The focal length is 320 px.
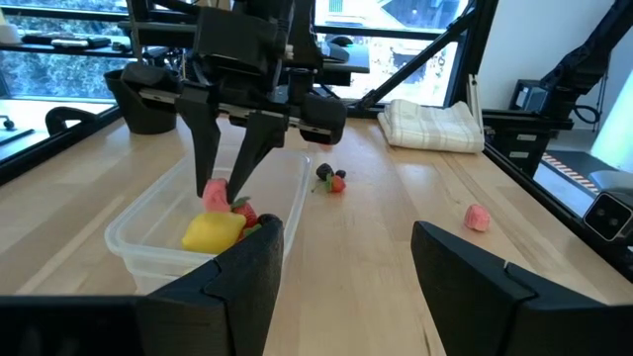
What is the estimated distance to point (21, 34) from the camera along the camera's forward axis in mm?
1437

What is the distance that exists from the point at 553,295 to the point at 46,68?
11.954ft

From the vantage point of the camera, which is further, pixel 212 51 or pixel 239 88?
pixel 239 88

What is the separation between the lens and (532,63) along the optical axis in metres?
2.470

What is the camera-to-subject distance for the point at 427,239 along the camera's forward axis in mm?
92

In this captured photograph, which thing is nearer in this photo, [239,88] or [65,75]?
[239,88]

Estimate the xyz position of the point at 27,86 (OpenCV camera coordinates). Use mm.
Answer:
(-2510, -810, 2722)

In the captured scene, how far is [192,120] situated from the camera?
268 millimetres

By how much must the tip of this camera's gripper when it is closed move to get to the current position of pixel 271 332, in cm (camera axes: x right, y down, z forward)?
(-4.6, 9.5, 13.1)

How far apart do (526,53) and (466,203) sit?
265.0 cm

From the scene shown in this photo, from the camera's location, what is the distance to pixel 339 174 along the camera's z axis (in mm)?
453

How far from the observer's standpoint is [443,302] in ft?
0.276

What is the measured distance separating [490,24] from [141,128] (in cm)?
66.6

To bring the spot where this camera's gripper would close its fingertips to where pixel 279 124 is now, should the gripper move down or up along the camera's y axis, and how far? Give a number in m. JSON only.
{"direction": "up", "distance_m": 0.068}

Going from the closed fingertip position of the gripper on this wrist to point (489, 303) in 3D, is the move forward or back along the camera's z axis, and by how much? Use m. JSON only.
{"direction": "back", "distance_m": 0.044}

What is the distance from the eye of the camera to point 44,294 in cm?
25.4

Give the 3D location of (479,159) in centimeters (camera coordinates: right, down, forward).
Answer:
(28.0, -3.7, 55.9)

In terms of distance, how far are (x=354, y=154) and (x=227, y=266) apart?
1.579 ft

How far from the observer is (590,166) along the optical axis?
2.294 metres

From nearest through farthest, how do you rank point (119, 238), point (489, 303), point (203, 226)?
point (489, 303), point (119, 238), point (203, 226)

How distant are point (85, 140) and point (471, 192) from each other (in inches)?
23.94

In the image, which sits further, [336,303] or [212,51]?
[336,303]

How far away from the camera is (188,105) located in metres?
0.265

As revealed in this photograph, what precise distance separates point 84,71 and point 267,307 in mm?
3397

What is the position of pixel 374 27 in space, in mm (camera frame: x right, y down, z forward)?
(515, -1442, 2991)

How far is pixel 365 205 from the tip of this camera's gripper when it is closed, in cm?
30.0

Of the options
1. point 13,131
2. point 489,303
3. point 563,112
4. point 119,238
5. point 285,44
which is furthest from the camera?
point 13,131
